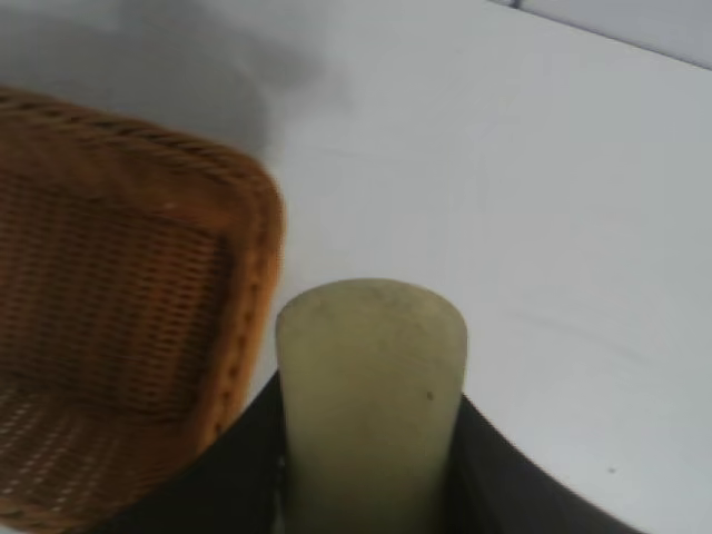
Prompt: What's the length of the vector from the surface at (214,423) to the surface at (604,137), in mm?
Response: About 263 millimetres.

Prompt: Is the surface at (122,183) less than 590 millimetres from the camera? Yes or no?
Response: Yes.

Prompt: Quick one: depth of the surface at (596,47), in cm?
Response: About 33.4 centimetres.

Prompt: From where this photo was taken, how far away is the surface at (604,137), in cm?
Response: About 33.2 centimetres.

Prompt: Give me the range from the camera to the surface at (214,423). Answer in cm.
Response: About 26.7 centimetres.

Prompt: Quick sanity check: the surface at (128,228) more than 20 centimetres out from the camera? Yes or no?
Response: Yes.

